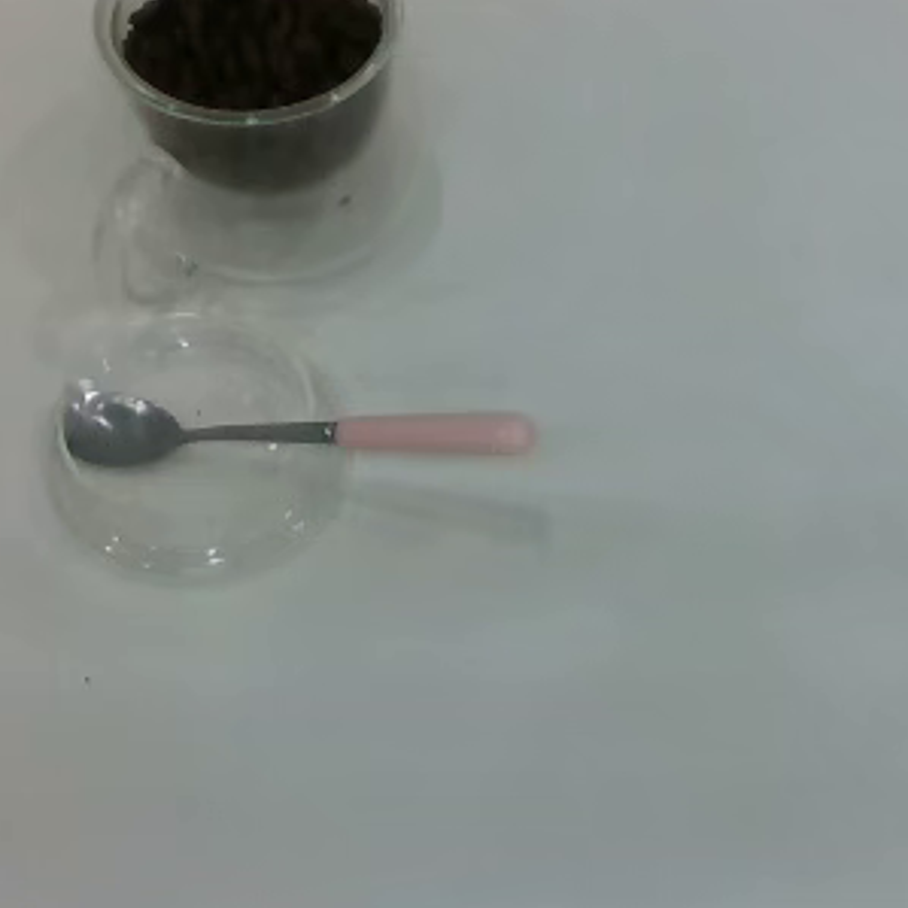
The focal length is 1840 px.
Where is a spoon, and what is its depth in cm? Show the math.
Position in the image: (122, 432)
Edge pixels: (61, 425), (516, 452)
Apparent span = √((516 − 61)² + (452 − 425)²) = 456 px
Real span ≈ 13.3 cm
Depth = focal length × real span ÷ apparent span = 1840 × 13.3 ÷ 456 = 53.7 cm
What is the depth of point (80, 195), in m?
0.58
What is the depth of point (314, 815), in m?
0.49
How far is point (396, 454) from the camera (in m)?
0.55
